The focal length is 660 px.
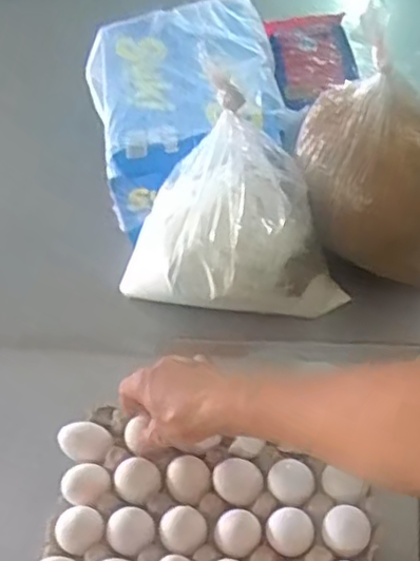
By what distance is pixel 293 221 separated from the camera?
71.7 centimetres

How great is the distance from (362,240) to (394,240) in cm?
3.7

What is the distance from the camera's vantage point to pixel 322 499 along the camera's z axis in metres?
0.57

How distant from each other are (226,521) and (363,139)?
42.3cm

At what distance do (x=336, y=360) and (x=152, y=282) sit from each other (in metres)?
0.24

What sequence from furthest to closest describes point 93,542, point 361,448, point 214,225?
point 214,225, point 93,542, point 361,448

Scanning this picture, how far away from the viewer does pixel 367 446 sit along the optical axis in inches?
16.73

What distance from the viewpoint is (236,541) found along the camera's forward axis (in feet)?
1.82

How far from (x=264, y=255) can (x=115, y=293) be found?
23.0 centimetres

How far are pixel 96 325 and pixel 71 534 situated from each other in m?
0.30

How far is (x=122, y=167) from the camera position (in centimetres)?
84.0

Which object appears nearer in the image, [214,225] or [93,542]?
[93,542]

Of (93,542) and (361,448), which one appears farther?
(93,542)

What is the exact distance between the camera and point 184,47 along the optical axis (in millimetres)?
987

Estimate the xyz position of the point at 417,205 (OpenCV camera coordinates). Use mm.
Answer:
(234, -84, 744)

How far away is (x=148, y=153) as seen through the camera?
0.86 metres

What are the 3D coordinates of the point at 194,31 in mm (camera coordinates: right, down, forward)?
(-15, -338, 994)

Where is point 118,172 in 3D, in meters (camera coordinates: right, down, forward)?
(-0.104, -0.123, 0.835)

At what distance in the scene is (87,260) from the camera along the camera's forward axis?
3.211ft

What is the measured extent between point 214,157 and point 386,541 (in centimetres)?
50.5

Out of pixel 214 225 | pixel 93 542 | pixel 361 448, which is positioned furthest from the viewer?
pixel 214 225

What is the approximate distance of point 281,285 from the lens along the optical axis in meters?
0.74
